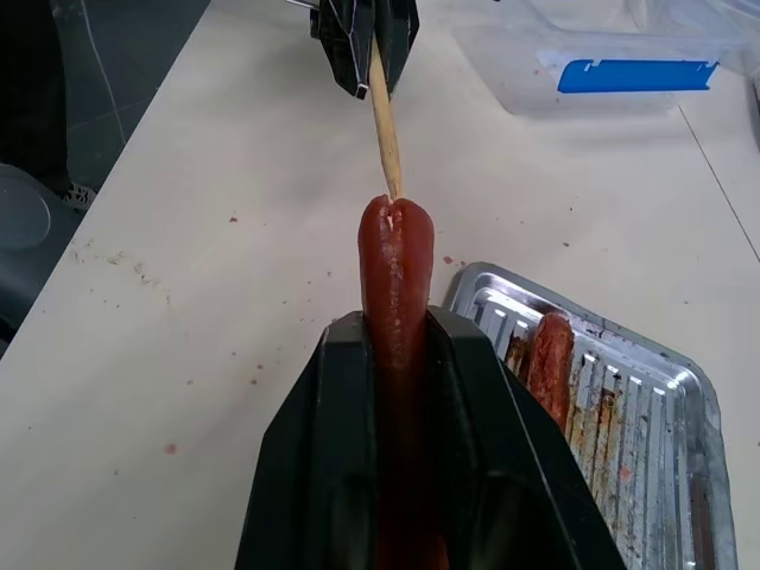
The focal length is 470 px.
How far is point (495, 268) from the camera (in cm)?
23.6
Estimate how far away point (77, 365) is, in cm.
17.7
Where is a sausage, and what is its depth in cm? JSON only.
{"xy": [552, 343], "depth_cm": 20.9}
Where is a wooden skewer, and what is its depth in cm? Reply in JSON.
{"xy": [375, 71], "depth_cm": 14.4}
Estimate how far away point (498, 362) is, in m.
0.07
